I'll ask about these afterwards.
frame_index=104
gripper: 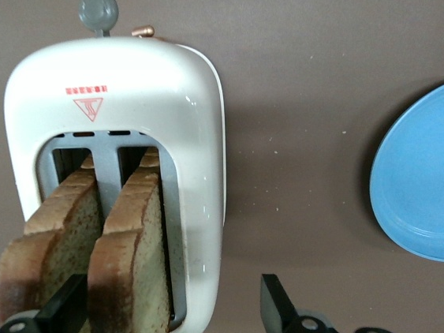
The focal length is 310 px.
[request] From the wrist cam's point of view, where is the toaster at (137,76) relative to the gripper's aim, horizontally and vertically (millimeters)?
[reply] left by 20, up by 110
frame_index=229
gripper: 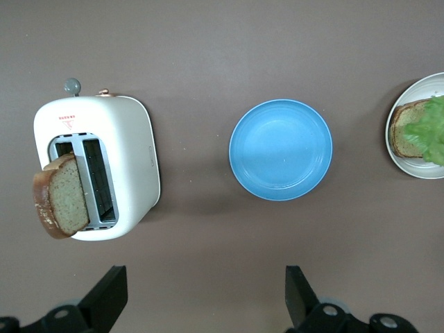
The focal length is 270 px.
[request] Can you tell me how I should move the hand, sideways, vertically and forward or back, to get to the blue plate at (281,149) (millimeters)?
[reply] right by 123, up by 69, forward by 378
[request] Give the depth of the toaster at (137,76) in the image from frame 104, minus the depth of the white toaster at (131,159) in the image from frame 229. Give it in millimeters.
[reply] -250
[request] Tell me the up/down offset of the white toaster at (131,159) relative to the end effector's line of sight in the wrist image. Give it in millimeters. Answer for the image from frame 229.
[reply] up by 55
